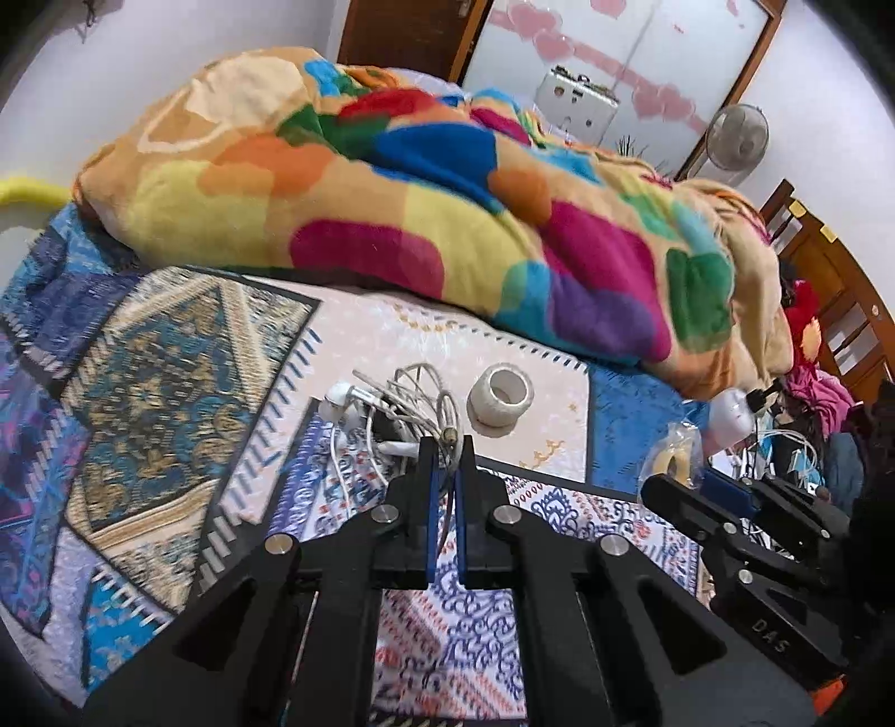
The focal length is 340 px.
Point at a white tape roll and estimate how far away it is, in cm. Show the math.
Pixel: (499, 397)
Edges: (477, 419), (523, 372)
Size in pixels = √((523 - 477)² + (419 - 372)²) = 66 px
True size ≈ 4.3 cm
Distance from the camera = focal length · true size / size in pixels = 340 · 4.3 / 66 = 22.2 cm
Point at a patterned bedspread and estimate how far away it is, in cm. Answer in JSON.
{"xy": [168, 392], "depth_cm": 17.4}
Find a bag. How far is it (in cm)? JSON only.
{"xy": [677, 456], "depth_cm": 13.4}
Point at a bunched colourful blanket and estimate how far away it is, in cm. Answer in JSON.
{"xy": [448, 213], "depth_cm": 28.8}
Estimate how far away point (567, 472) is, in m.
0.22
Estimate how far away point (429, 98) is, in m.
0.38
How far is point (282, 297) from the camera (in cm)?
23.6
